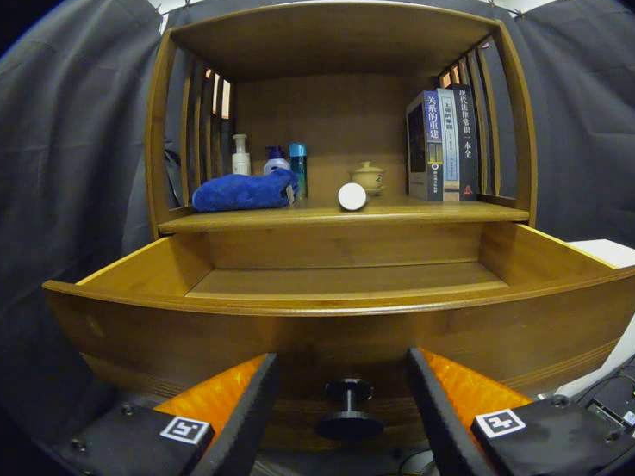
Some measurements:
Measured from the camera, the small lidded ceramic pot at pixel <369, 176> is 59.9 centimetres away.
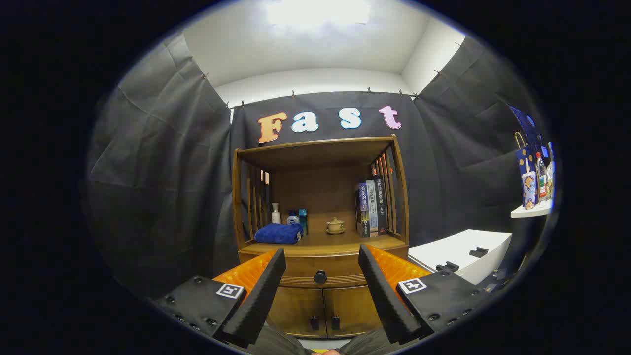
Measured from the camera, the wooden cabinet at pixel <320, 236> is 74.8 centimetres away.
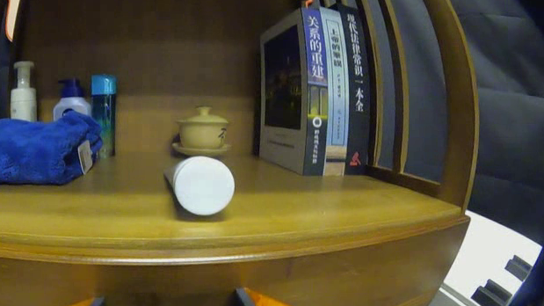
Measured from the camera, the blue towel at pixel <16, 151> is 20.1 centimetres away.
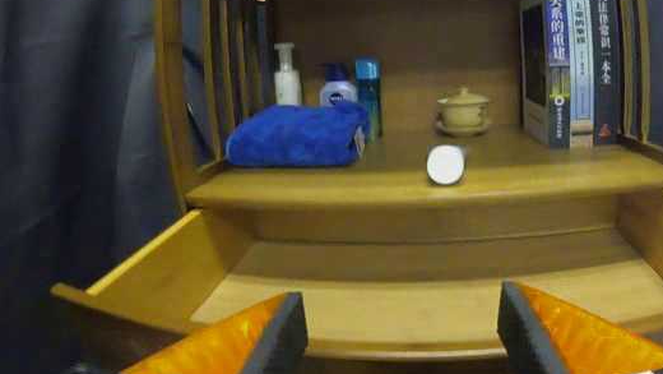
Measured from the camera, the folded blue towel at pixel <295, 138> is 54.0 centimetres away.
